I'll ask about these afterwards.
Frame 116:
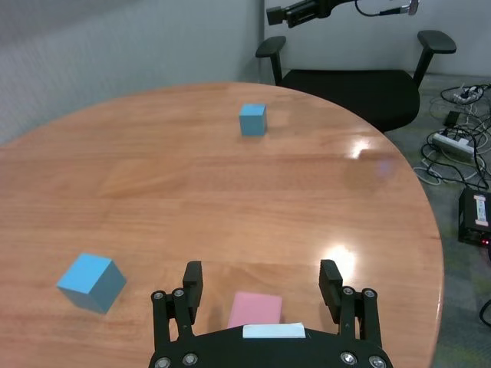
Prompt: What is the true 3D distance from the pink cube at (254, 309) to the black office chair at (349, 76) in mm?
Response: Taking depth into account, the pink cube at (254, 309) and the black office chair at (349, 76) are 1296 mm apart.

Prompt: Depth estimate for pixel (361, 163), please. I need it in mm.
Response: The camera depth at pixel (361, 163) is 326 mm.

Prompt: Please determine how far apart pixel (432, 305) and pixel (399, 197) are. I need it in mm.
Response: The vector from pixel (432, 305) to pixel (399, 197) has a length of 106 mm.

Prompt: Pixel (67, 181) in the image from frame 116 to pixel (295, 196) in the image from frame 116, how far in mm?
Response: The distance from pixel (67, 181) in the image from frame 116 to pixel (295, 196) in the image from frame 116 is 279 mm.

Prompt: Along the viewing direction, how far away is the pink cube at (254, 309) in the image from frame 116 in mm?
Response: The z-distance from the camera to the pink cube at (254, 309) in the image from frame 116 is 190 mm.

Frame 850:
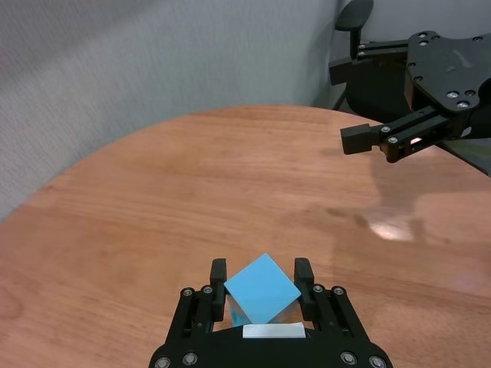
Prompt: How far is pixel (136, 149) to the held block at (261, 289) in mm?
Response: Between pixel (136, 149) and the held block at (261, 289), the distance is 315 mm.

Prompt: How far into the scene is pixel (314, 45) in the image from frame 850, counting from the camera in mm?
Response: Seen from the camera, pixel (314, 45) in the image from frame 850 lies at a depth of 1047 mm.

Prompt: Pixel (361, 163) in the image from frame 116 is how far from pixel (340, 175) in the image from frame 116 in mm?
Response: The distance of pixel (340, 175) in the image from frame 116 from pixel (361, 163) in the image from frame 116 is about 32 mm.

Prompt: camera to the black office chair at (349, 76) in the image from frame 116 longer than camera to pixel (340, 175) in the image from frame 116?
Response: yes

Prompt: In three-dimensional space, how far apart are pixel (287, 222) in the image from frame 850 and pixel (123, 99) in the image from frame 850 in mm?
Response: Between pixel (287, 222) in the image from frame 850 and pixel (123, 99) in the image from frame 850, the distance is 318 mm.

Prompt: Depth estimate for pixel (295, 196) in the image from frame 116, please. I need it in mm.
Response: The photo places pixel (295, 196) in the image from frame 116 at a depth of 300 mm.

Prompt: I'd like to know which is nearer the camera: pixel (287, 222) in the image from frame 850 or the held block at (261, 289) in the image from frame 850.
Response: Depth-wise, of pixel (287, 222) in the image from frame 850 and the held block at (261, 289) in the image from frame 850, the nearer is the held block at (261, 289) in the image from frame 850.

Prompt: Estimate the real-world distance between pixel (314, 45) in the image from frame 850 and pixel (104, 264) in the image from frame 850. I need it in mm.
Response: The actual distance between pixel (314, 45) in the image from frame 850 and pixel (104, 264) in the image from frame 850 is close to 1019 mm.

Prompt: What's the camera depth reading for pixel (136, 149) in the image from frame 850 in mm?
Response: The photo places pixel (136, 149) in the image from frame 850 at a depth of 409 mm.

